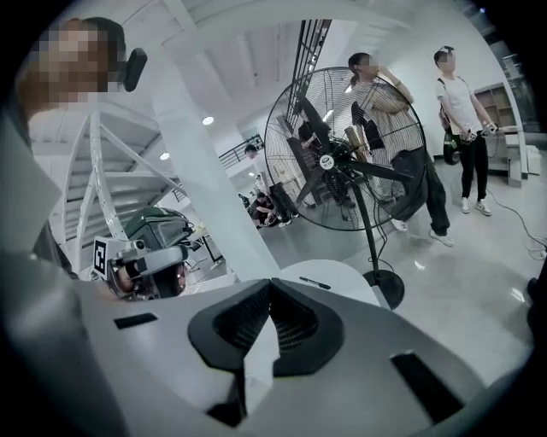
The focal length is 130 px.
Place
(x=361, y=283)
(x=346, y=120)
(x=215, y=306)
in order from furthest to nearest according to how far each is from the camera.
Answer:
(x=346, y=120) > (x=361, y=283) > (x=215, y=306)

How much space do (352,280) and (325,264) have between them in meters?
0.152

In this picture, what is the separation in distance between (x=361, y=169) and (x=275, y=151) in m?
0.454

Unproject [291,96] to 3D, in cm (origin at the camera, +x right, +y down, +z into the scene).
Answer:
(7.8, -53.0, 45.1)

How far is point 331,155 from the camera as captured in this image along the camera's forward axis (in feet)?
1.578

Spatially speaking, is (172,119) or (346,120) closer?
(346,120)

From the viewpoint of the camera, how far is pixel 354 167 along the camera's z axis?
0.487 metres

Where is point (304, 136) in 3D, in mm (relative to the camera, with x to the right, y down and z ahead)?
(143, -371, 546)

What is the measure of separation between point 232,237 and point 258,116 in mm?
6240

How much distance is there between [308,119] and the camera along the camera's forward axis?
47.7 centimetres

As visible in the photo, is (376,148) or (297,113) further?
(297,113)

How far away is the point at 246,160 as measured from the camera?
5.506 metres

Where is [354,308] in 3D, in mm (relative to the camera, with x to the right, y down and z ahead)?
(43, 50, 53)

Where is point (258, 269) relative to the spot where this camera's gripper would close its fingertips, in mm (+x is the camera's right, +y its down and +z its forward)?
(-92, 292, 657)

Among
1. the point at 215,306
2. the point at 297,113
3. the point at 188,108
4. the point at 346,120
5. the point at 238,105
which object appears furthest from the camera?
the point at 238,105

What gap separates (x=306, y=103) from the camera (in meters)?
0.442

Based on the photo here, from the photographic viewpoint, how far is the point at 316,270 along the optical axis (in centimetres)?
49.8

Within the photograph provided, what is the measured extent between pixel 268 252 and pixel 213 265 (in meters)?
1.861

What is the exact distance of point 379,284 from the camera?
75.1 centimetres

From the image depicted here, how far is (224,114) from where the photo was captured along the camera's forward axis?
14.519 ft

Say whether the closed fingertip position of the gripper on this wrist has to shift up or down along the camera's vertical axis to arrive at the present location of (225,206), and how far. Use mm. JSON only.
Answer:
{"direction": "up", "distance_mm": 94}

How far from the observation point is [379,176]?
43.2cm

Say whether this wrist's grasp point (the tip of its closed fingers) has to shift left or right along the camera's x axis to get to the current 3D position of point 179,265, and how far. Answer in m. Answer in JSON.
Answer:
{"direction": "left", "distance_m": 0.148}

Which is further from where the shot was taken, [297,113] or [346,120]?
[297,113]

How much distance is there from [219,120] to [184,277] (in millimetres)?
6368

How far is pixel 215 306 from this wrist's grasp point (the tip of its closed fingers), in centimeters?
5.7

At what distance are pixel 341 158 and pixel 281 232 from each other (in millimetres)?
1936
